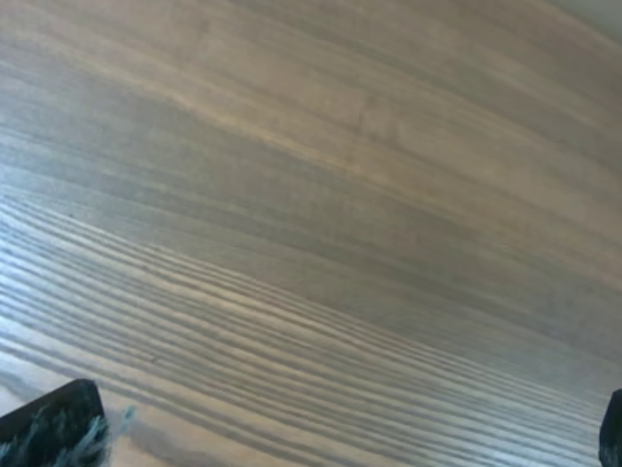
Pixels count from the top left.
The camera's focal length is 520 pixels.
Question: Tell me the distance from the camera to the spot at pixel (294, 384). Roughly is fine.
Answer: Close to 39 centimeters.

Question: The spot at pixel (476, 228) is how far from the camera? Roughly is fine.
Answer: Looks like 49 centimeters.

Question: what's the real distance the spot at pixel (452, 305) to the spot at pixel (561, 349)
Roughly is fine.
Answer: The distance is about 12 centimeters.

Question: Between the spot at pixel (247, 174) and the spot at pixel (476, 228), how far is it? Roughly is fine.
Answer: The distance is about 22 centimeters.

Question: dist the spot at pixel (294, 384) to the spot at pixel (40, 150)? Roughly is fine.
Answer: Around 25 centimeters.

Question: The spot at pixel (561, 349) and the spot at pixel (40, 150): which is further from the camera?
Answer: The spot at pixel (561, 349) is more distant.

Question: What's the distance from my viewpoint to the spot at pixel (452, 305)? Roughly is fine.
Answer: It's roughly 46 centimeters from the lens.

